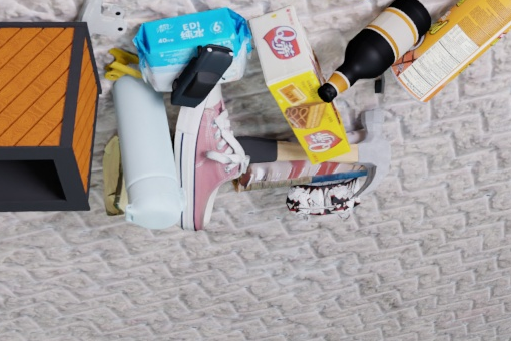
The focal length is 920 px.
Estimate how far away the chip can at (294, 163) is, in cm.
142.3
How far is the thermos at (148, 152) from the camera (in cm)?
117.2
